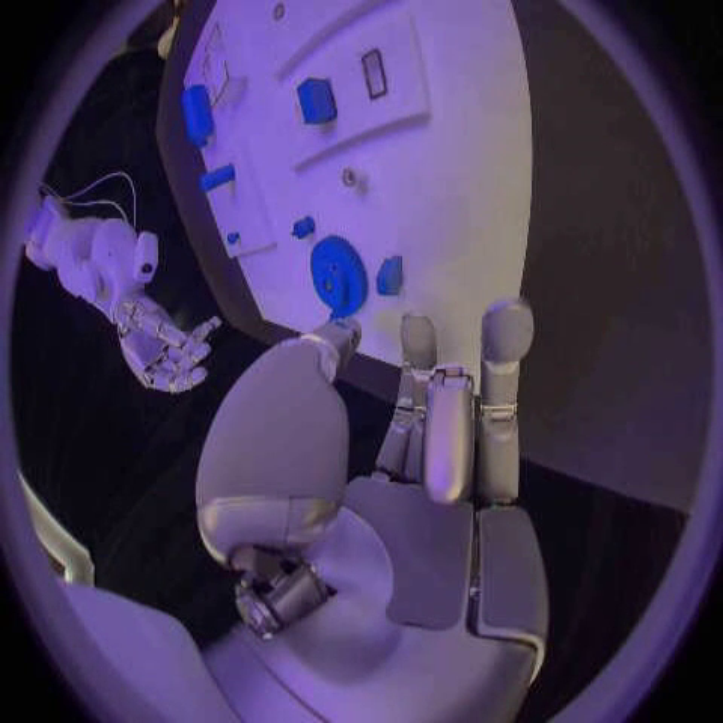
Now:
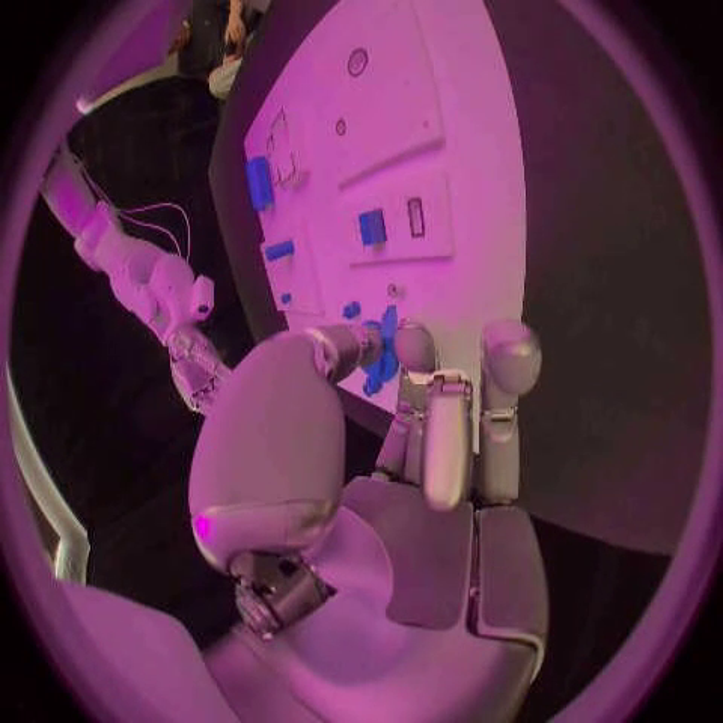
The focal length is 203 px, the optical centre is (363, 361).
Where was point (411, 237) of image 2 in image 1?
[370, 100]
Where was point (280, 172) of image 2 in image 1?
[216, 89]
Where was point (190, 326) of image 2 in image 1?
[137, 292]
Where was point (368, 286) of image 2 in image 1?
[319, 189]
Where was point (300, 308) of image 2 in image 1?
[251, 247]
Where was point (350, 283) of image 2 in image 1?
[299, 193]
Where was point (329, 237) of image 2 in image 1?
[271, 143]
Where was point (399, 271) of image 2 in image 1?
[357, 155]
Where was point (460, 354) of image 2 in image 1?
[448, 256]
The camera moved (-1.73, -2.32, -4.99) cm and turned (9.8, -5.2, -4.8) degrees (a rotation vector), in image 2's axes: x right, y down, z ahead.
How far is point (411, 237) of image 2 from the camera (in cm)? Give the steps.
Same point in image 1: (370, 100)
Lens distortion: too large to triangulate
Depth by eye ~ 14.5 cm
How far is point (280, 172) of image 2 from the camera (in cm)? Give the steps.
Same point in image 1: (216, 89)
Lens distortion: too large to triangulate
Depth by eye ~ 19.3 cm
